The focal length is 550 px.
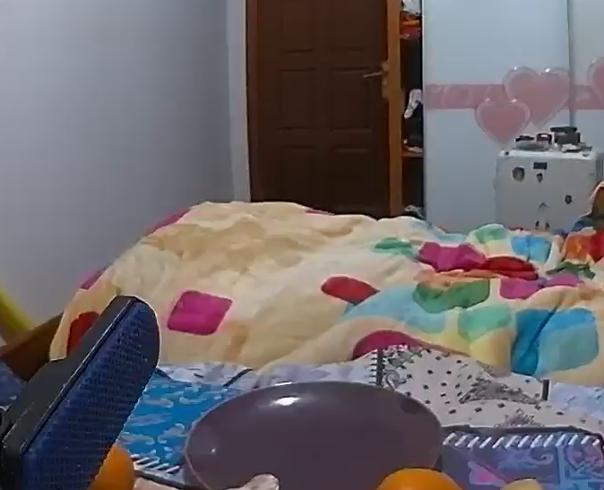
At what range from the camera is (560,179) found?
5.590 ft

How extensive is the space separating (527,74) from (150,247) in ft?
5.524

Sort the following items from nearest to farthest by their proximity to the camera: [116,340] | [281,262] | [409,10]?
[116,340] < [281,262] < [409,10]

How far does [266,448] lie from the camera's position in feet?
1.402

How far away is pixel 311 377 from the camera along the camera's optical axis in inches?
25.69

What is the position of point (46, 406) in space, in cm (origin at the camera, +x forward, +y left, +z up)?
(8.1, 4.2, -2.7)

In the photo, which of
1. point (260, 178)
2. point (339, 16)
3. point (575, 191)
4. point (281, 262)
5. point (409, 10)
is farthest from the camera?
point (260, 178)

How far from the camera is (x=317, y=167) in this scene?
2946mm

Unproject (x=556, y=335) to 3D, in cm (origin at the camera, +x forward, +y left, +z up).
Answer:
(67.3, -32.8, -12.9)

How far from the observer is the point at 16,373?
802 millimetres

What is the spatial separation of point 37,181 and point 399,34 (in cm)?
148.0

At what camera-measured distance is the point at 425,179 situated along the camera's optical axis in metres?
2.233

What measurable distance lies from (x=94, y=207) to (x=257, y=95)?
1.340 m

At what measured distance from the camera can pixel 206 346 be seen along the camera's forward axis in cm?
76.1

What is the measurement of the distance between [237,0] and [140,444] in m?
2.868

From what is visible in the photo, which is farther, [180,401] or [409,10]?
[409,10]

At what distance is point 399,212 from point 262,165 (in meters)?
1.043

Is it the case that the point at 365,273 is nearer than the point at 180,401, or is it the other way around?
the point at 180,401

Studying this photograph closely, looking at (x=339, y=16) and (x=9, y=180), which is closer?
(x=9, y=180)

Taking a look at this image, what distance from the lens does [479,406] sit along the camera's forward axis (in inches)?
17.71

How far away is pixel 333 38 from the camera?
9.043 feet

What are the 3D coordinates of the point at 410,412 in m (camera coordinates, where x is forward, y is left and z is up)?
(0.447, -0.087, -0.143)

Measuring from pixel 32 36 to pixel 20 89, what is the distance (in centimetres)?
17.7
